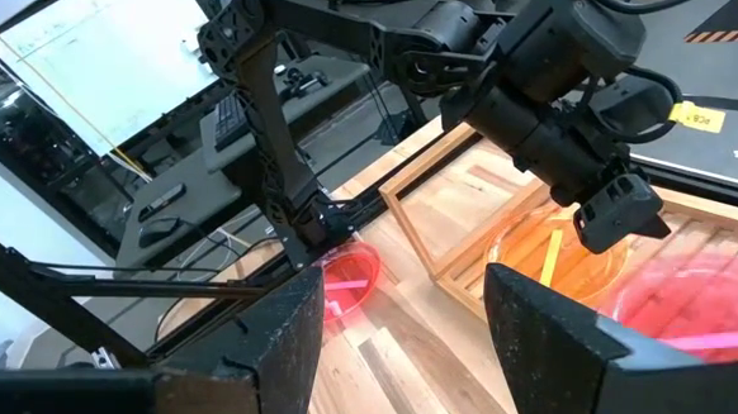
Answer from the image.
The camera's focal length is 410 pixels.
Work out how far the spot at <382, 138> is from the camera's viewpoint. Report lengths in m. ~2.985 m
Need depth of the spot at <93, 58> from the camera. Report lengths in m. ~2.700 m
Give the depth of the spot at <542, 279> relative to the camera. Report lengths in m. ~0.463 m
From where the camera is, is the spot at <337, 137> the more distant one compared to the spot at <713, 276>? yes
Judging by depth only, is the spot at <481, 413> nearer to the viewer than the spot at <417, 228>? yes
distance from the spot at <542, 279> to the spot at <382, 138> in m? ~2.589 m
